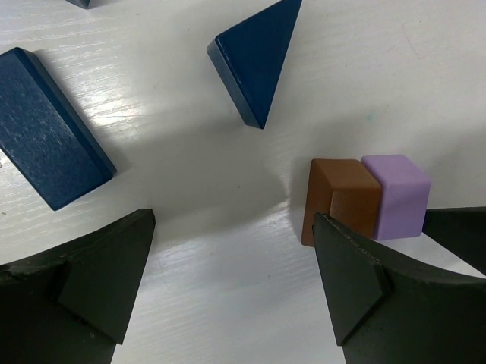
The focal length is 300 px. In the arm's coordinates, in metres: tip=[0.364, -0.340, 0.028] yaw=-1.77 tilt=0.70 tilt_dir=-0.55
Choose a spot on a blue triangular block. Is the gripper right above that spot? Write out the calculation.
Blue triangular block: pixel (247, 54)
Where the gripper would land: (225, 210)
Offset right in the picture ≈ 0.003 m
Offset up in the picture ≈ 0.073 m
Picture right, in the arm's axes = (cos(yaw), sin(yaw)) = (cos(-1.77), sin(-1.77)) = (-0.198, -0.980)
Picture up, in the arm's axes = (-sin(yaw), cos(yaw)) = (0.980, -0.198)
Move = offset right · picture right + offset up · picture up = 0.003 · (-0.198, -0.980) + 0.073 · (0.980, -0.198) = (0.071, -0.017) m
Target = tip + move = (0.364, -0.340) + (0.071, -0.017) = (0.435, -0.357) m
Distance to move = √(0.071² + (-0.017)²) = 0.073 m
Lined up (within 0.02 m)? 0.073 ≥ 0.02, so no
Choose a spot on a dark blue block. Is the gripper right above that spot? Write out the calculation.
Dark blue block: pixel (46, 139)
Where the gripper would land: (225, 210)
Offset right in the picture ≈ -0.077 m
Offset up in the picture ≈ 0.041 m
Picture right, in the arm's axes = (cos(yaw), sin(yaw)) = (cos(-1.77), sin(-1.77)) = (-0.198, -0.980)
Picture up, in the arm's axes = (-sin(yaw), cos(yaw)) = (0.980, -0.198)
Move = offset right · picture right + offset up · picture up = -0.077 · (-0.198, -0.980) + 0.041 · (0.980, -0.198) = (0.055, 0.067) m
Target = tip + move = (0.364, -0.340) + (0.055, 0.067) = (0.419, -0.273) m
Distance to move = √(0.055² + 0.067²) = 0.087 m
Lined up (within 0.02 m)? 0.087 ≥ 0.02, so no
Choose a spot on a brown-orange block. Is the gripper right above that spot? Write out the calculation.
Brown-orange block: pixel (343, 191)
Where the gripper would land: (225, 210)
Offset right in the picture ≈ 0.054 m
Offset up in the picture ≈ 0.014 m
Picture right, in the arm's axes = (cos(yaw), sin(yaw)) = (cos(-1.77), sin(-1.77)) = (-0.198, -0.980)
Picture up, in the arm's axes = (-sin(yaw), cos(yaw)) = (0.980, -0.198)
Move = offset right · picture right + offset up · picture up = 0.054 · (-0.198, -0.980) + 0.014 · (0.980, -0.198) = (0.003, -0.056) m
Target = tip + move = (0.364, -0.340) + (0.003, -0.056) = (0.367, -0.396) m
Distance to move = √(0.003² + (-0.056)²) = 0.056 m
Lined up (within 0.02 m)? 0.056 ≥ 0.02, so no
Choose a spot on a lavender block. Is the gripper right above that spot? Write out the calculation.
Lavender block: pixel (405, 185)
Where the gripper would land: (225, 210)
Offset right in the picture ≈ 0.092 m
Offset up in the picture ≈ 0.014 m
Picture right, in the arm's axes = (cos(yaw), sin(yaw)) = (cos(-1.77), sin(-1.77)) = (-0.198, -0.980)
Picture up, in the arm's axes = (-sin(yaw), cos(yaw)) = (0.980, -0.198)
Move = offset right · picture right + offset up · picture up = 0.092 · (-0.198, -0.980) + 0.014 · (0.980, -0.198) = (-0.004, -0.093) m
Target = tip + move = (0.364, -0.340) + (-0.004, -0.093) = (0.360, -0.433) m
Distance to move = √((-0.004)² + (-0.093)²) = 0.093 m
Lined up (within 0.02 m)? 0.093 ≥ 0.02, so no
